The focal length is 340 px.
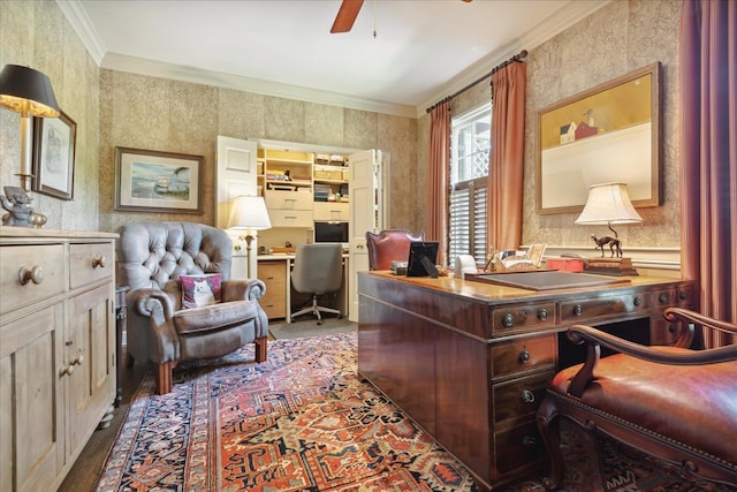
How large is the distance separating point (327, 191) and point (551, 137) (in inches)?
129

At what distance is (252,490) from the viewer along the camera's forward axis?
4.34 ft

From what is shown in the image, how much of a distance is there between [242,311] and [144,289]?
0.64 meters

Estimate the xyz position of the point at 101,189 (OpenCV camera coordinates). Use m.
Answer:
(-2.61, -0.55, 3.35)

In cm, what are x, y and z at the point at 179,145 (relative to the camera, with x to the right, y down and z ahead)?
(-201, -107, 364)

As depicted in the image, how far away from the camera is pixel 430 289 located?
1.54m

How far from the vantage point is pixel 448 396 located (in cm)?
145

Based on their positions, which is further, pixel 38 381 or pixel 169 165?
pixel 169 165

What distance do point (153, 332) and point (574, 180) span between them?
3.10 metres

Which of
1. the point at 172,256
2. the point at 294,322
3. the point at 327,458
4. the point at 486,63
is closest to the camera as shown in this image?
the point at 327,458

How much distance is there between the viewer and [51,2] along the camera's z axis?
2.31m

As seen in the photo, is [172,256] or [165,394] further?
[172,256]

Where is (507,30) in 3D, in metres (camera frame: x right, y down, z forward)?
(1.18, -1.83, 2.91)

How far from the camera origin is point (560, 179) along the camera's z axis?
104 inches

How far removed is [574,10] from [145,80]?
3913 mm

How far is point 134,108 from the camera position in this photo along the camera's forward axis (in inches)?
136

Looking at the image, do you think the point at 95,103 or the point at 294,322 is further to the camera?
the point at 294,322

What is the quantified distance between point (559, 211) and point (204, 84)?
375 cm

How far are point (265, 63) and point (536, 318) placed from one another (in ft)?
11.6

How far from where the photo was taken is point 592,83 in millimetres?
2457

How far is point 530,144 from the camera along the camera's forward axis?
294 cm

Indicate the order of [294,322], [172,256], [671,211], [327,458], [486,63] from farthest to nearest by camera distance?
[294,322]
[486,63]
[172,256]
[671,211]
[327,458]

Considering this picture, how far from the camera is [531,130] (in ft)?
9.61
